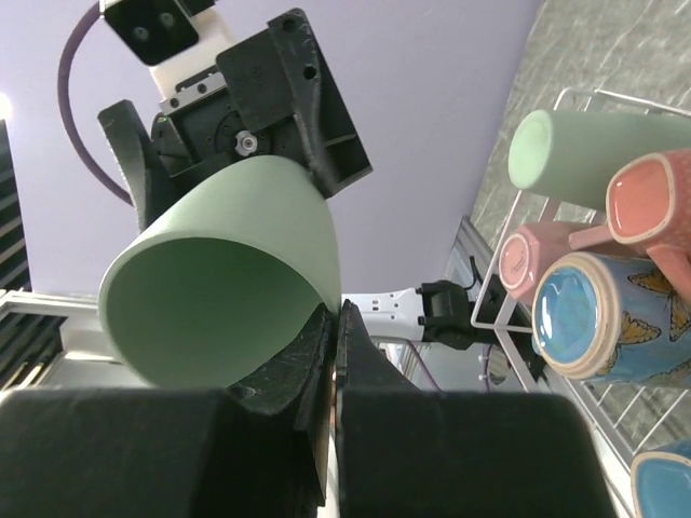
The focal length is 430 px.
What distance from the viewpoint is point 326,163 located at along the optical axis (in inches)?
7.87

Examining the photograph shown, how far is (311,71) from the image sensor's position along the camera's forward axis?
234mm

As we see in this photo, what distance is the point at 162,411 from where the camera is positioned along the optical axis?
0.032 meters

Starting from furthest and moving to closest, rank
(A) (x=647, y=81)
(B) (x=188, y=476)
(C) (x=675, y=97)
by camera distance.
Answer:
(A) (x=647, y=81) → (C) (x=675, y=97) → (B) (x=188, y=476)

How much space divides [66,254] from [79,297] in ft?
0.333

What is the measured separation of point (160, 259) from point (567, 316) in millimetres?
245

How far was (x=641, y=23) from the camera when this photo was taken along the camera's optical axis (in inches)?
17.81

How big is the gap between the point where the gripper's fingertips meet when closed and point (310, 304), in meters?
0.032

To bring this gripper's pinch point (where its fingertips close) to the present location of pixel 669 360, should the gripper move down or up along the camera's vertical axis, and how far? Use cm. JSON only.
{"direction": "down", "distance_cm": 4.3}

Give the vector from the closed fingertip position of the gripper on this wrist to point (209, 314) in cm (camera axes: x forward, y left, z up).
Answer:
(2.1, 5.2, -0.5)

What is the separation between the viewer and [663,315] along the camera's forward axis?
0.242m

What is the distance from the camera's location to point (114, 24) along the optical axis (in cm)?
23.7

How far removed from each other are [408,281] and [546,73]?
48.3 centimetres

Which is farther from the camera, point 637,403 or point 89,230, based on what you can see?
point 89,230

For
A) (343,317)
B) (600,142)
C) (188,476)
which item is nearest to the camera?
(188,476)

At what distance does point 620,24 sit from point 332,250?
1.739ft

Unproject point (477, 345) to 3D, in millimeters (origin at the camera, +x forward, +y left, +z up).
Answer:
(740, -217, -156)

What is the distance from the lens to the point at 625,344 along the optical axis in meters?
0.240

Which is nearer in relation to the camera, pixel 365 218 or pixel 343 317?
pixel 343 317

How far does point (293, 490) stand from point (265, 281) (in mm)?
132

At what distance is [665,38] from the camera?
0.420 m

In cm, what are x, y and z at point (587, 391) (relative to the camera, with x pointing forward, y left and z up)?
(46.6, -26.0, -14.9)

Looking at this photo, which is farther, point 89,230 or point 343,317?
point 89,230

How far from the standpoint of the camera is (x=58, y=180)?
0.776 meters

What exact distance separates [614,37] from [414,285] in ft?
1.919

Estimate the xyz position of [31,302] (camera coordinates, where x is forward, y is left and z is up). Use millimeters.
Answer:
(869, 666, -96)

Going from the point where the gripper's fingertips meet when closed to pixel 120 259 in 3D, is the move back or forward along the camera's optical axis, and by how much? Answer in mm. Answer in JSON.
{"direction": "back", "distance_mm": 27}
